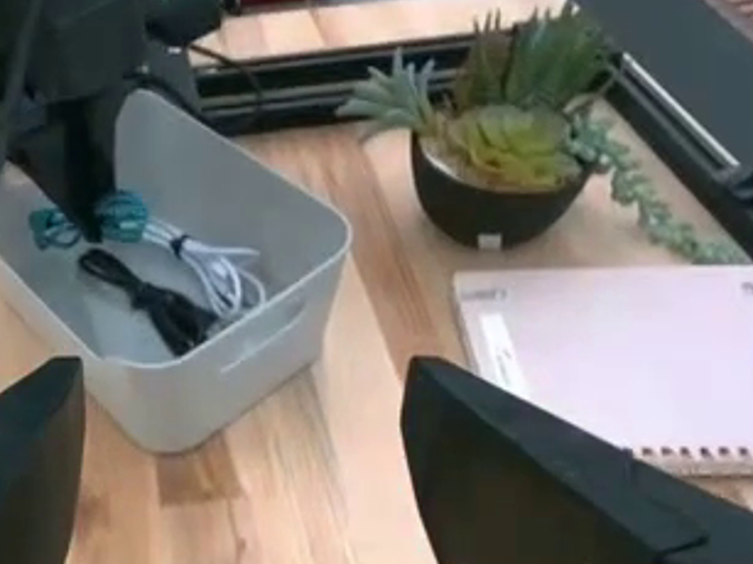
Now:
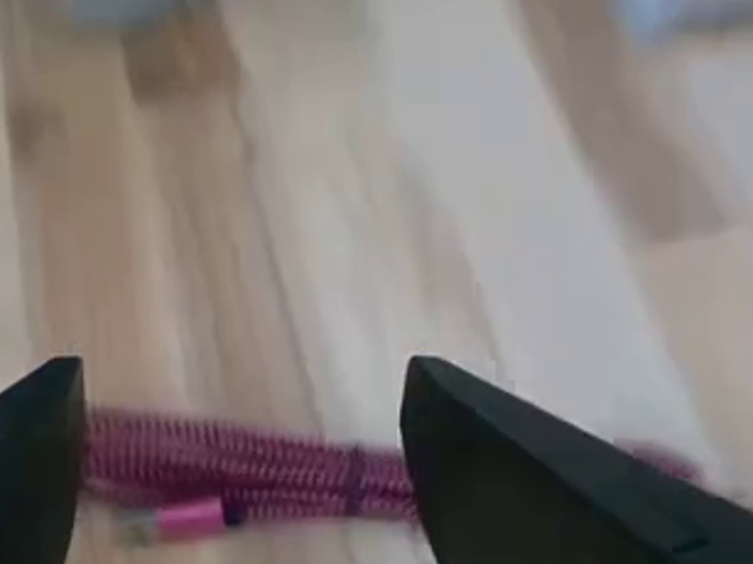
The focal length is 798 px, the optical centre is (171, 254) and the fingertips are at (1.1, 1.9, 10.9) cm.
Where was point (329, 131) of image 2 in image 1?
[298, 539]
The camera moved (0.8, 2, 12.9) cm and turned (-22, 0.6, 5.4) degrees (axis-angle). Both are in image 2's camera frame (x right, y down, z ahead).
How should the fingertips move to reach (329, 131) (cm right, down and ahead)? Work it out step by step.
In image 1: (298, 539)
Lens distortion: small
With the camera's turn undone = (298, 539) rotated by (22, -0.6, -5.4) degrees = (293, 210)
Parallax in y = 210 − 131 = 79 px
Pixels from centre = 210 − 254 = -44 px
Depth = (focal length × move down − pixels from centre × move ahead) ÷ parallax = (798 × 2 − (-44) × 12.9) ÷ 79 = (1596 − (-567.6)) ÷ 79 = 2163.6 ÷ 79 = 27.4 cm
Right of the camera = (x − centre x) × depth ÷ focal length = (329 − 171) × 27.4 ÷ 798 = 5.4 cm
Down from the camera = (y − centre y) × depth ÷ focal length = (131 − 254) × 27.4 ÷ 798 = -4.2 cm
From the fingertips = (right, down, depth) − fingertips = (5.4, -4.2, 27.4) − (1.1, 1.9, 10.9) = (4.3, -6.1, 16.5) cm
Between the fingers? no
